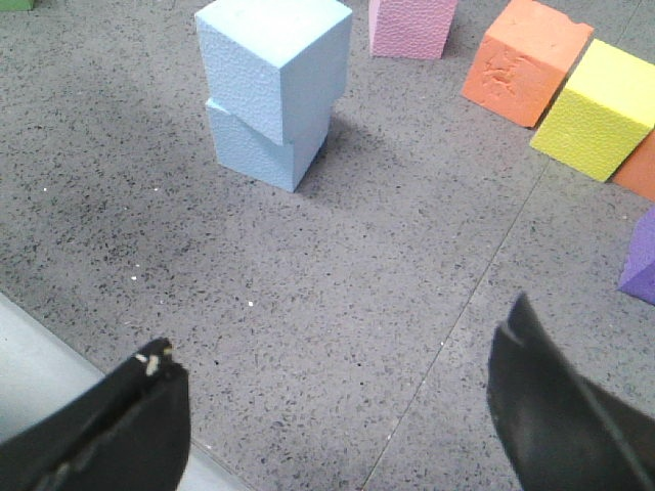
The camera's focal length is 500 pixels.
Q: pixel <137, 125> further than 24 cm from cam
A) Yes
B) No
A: A)
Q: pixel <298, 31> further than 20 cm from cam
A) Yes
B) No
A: A)
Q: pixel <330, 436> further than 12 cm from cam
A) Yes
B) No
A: A)
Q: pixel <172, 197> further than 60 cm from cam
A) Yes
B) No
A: B)
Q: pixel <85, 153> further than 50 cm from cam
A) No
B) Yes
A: A)
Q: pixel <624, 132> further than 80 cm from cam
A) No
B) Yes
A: A)
